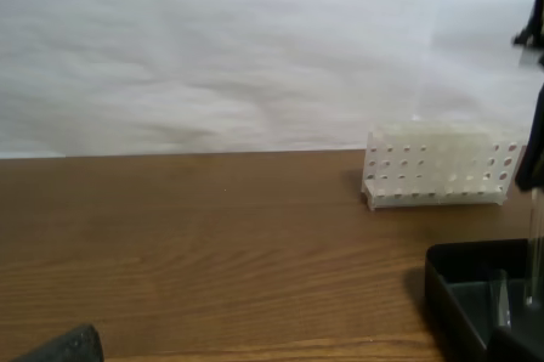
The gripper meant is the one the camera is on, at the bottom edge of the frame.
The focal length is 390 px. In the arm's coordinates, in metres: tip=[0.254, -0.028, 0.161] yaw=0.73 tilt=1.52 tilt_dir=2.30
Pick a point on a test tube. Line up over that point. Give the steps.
Test tube: pixel (538, 245)
Where the gripper would land: below the picture
Gap right in the picture ≈ 0.222 m
Gap up in the picture ≈ 0.230 m
Picture right, in the arm's axes = (cos(yaw), sin(yaw)) = (cos(0.73), sin(0.73)) = (0.745, 0.667)
Picture up, in the arm's axes = (-sin(yaw), cos(yaw)) = (-0.667, 0.745)
Move = gap right · picture right + gap up · picture up = 0.222 · (0.745, 0.667) + 0.230 · (-0.667, 0.745) = (0.012, 0.319) m
Goal = tip + move = (0.254, -0.028) + (0.012, 0.319) = (0.266, 0.291) m
Length of the move = √(0.012² + 0.319²) = 0.319 m
Lined up before moving (within 0.02 m)? 0.319 ≥ 0.02, so no
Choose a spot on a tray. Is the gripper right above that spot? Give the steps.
Tray: pixel (457, 314)
Where the gripper would land: below the picture
Gap right in the picture ≈ 0.123 m
Gap up in the picture ≈ 0.149 m
Picture right, in the arm's axes = (cos(yaw), sin(yaw)) = (cos(0.73), sin(0.73)) = (0.745, 0.667)
Picture up, in the arm's axes = (-sin(yaw), cos(yaw)) = (-0.667, 0.745)
Move = gap right · picture right + gap up · picture up = 0.123 · (0.745, 0.667) + 0.149 · (-0.667, 0.745) = (-0.008, 0.193) m
Goal = tip + move = (0.254, -0.028) + (-0.008, 0.193) = (0.246, 0.165) m
Length of the move = √((-0.008)² + 0.193²) = 0.193 m
Lined up (within 0.02 m)? 0.193 ≥ 0.02, so no
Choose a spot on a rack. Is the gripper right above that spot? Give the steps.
Rack: pixel (441, 168)
Where the gripper would land: below the picture
Gap right in the picture ≈ 0.170 m
Gap up in the picture ≈ 0.361 m
Picture right, in the arm's axes = (cos(yaw), sin(yaw)) = (cos(0.73), sin(0.73)) = (0.745, 0.667)
Picture up, in the arm's axes = (-sin(yaw), cos(yaw)) = (-0.667, 0.745)
Move = gap right · picture right + gap up · picture up = 0.170 · (0.745, 0.667) + 0.361 · (-0.667, 0.745) = (-0.114, 0.382) m
Goal = tip + move = (0.254, -0.028) + (-0.114, 0.382) = (0.140, 0.354) m
Length of the move = √((-0.114)² + 0.382²) = 0.399 m
Lined up (within 0.02 m)? 0.399 ≥ 0.02, so no
